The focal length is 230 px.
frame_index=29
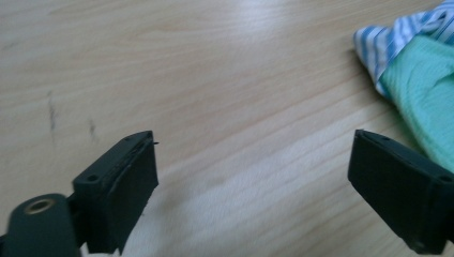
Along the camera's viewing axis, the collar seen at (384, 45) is 14.2 centimetres out.
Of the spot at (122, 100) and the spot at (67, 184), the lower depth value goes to the spot at (67, 184).
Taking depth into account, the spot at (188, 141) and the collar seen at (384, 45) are 13.2 centimetres apart.
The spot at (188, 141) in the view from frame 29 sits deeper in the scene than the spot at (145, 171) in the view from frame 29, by 5.0 centimetres.
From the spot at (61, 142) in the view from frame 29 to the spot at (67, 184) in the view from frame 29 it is 2.6 centimetres.
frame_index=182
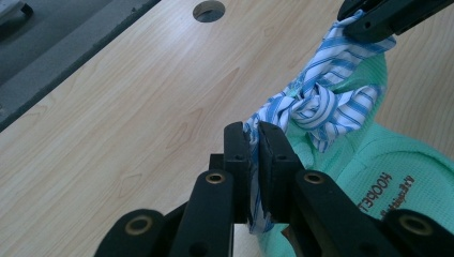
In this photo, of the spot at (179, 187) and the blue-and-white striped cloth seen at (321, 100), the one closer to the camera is the blue-and-white striped cloth seen at (321, 100).
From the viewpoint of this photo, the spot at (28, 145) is 27.5 centimetres away.
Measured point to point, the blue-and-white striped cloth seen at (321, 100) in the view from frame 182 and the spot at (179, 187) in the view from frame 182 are 17.8 centimetres apart.
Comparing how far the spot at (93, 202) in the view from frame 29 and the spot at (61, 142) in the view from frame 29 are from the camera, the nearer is the spot at (93, 202) in the view from frame 29.
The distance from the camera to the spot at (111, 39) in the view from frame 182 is 109.7 centimetres.
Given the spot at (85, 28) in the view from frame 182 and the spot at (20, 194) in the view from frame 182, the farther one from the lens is the spot at (85, 28) in the view from frame 182.
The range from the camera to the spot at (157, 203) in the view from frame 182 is 23.1 centimetres.
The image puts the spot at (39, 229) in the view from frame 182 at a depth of 23.2 centimetres.
